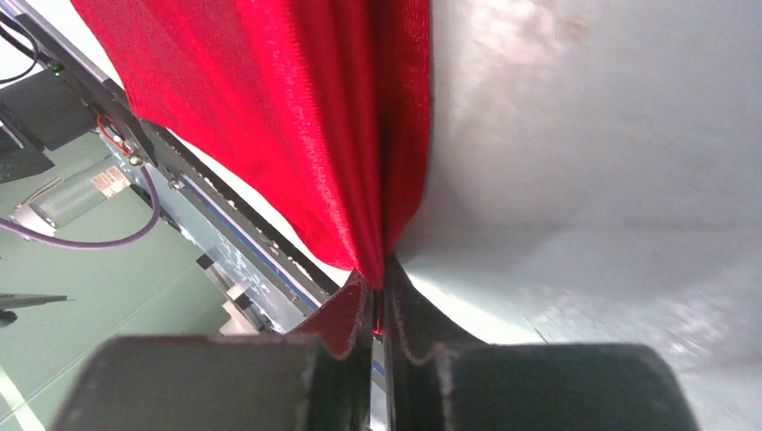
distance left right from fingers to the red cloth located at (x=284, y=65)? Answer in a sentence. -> Taken left-right from the claw, the red cloth is located 0.019 m left.
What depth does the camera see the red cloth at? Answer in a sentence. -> Along the camera's viewing axis, the red cloth is 0.080 m out.
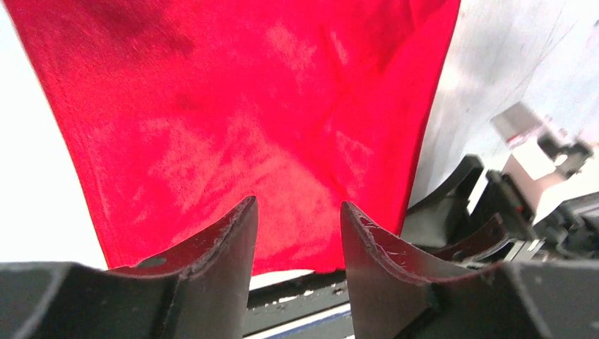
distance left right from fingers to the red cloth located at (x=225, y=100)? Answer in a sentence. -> Taken left-right from the claw, the red cloth is located 0.044 m left.
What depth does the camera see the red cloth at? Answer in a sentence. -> Along the camera's viewing axis, the red cloth is 0.184 m out.
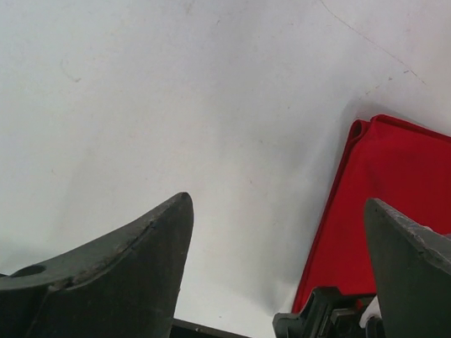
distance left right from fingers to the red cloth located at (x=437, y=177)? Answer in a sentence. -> Taken left-right from the claw, the red cloth is located 0.172 m right.
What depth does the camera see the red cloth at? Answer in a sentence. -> Along the camera's viewing axis, the red cloth is 0.389 m out.
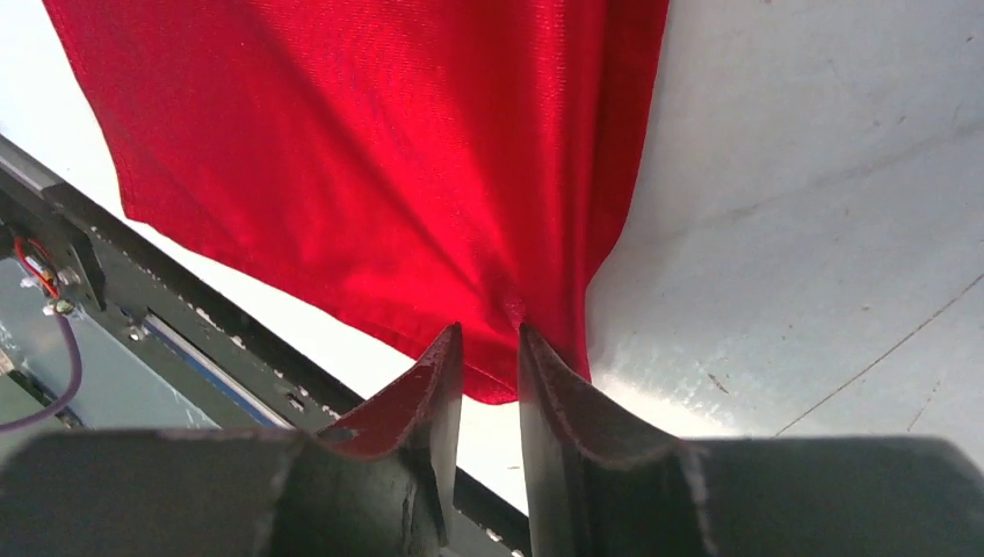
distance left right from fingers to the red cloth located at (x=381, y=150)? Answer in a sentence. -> Taken left-right from the claw, the red cloth is located 0.031 m left.
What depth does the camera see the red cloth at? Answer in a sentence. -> Along the camera's viewing axis, the red cloth is 0.141 m out.
